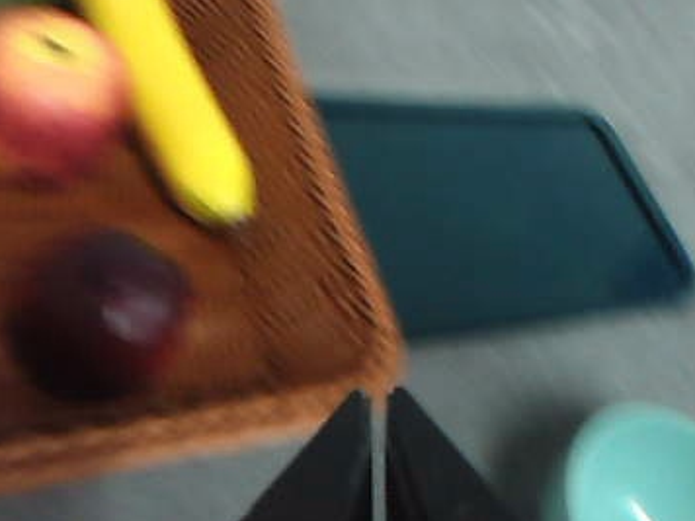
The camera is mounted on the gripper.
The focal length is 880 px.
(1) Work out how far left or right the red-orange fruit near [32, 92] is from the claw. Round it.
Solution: 0.13 m to the left
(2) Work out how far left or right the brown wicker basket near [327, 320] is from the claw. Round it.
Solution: 0.02 m to the left
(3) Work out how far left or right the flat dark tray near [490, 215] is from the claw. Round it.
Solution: 0.06 m to the right
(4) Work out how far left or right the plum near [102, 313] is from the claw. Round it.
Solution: 0.10 m to the left
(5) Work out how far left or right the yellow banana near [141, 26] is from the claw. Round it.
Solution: 0.11 m to the left
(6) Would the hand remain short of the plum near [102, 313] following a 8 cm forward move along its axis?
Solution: yes
